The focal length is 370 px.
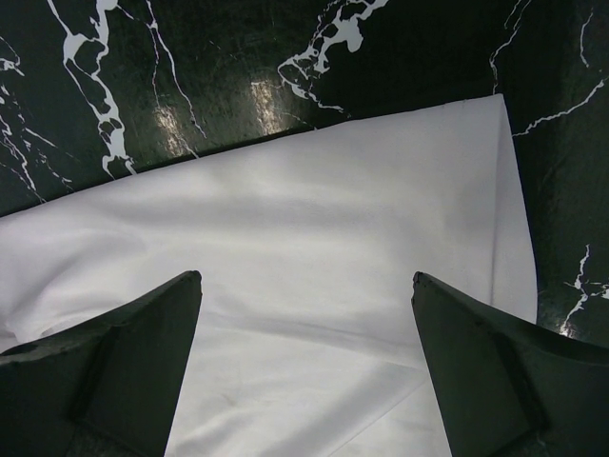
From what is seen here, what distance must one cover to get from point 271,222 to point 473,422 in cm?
12.7

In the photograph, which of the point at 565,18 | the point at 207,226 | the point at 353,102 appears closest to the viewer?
the point at 565,18

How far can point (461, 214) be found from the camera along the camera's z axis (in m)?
0.16

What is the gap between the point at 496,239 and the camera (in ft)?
0.54

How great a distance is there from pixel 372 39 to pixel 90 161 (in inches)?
6.26

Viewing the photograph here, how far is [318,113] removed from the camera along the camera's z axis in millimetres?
153

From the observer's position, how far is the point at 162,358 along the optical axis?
0.11m

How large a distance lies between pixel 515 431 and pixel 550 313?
0.427ft

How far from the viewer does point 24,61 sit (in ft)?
0.57

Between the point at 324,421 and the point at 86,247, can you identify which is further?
the point at 324,421

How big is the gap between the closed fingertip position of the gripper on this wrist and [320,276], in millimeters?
58

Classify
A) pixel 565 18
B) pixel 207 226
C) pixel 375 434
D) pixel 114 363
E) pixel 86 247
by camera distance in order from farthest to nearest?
pixel 375 434
pixel 86 247
pixel 207 226
pixel 565 18
pixel 114 363

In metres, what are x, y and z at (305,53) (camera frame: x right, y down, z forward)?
(-0.001, -0.068, 0.140)

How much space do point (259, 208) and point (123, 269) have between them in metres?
0.12

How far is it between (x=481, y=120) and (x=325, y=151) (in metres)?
0.06

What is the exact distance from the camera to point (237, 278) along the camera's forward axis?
224mm

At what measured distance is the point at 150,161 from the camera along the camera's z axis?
18.9 cm

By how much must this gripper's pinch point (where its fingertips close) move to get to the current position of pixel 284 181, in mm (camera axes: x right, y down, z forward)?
(-10, -43, 27)

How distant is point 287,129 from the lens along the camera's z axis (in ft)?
0.53

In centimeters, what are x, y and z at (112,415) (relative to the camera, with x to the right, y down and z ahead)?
(-4.4, 4.2, 8.4)

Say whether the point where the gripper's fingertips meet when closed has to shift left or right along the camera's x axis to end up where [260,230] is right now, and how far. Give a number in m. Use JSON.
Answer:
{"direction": "left", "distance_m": 0.024}

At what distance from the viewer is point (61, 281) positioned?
0.28 metres

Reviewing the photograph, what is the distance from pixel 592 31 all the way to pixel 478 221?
0.249 feet

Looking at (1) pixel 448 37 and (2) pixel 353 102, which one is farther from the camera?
(2) pixel 353 102

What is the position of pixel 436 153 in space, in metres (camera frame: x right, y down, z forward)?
(0.051, -0.032, 0.150)

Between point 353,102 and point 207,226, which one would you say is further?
point 207,226

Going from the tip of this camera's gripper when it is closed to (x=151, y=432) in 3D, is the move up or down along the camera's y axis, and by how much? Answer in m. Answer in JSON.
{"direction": "down", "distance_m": 0.037}
